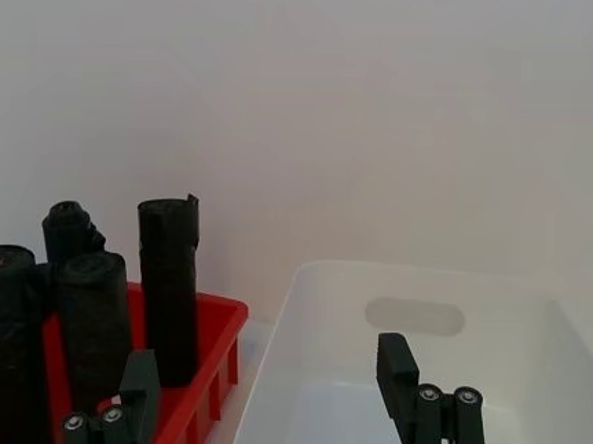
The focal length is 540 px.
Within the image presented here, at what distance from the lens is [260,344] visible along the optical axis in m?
0.548

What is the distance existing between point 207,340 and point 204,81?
23.7 centimetres

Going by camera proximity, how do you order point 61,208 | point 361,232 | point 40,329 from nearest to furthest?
point 40,329, point 61,208, point 361,232

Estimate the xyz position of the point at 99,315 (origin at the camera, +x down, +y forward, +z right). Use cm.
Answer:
(5.5, 31.3, -11.5)

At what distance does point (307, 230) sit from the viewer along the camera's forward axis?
0.535 metres

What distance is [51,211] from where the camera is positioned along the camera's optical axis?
16.23 inches

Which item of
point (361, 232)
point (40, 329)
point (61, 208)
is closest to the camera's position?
point (40, 329)

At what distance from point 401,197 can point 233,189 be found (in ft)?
0.529

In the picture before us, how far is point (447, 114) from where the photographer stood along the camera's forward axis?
467 mm

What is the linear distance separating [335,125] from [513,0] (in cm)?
17.2

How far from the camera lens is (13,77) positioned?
535 millimetres

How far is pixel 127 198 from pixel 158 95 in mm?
120

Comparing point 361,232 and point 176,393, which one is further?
point 361,232

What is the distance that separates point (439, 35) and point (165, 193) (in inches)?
11.81

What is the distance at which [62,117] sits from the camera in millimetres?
542

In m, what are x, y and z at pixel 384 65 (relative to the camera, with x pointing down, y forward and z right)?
(-0.134, 0.461, 0.075)

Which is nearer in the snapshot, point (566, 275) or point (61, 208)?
point (61, 208)

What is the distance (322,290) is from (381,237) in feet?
0.311

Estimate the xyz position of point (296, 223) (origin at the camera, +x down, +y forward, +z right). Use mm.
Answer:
(1, 534, -1)

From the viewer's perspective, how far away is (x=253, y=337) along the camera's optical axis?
21.96 inches

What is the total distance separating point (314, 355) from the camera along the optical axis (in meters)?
0.476

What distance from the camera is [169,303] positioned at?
0.438 meters

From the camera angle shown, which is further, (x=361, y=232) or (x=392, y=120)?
(x=361, y=232)
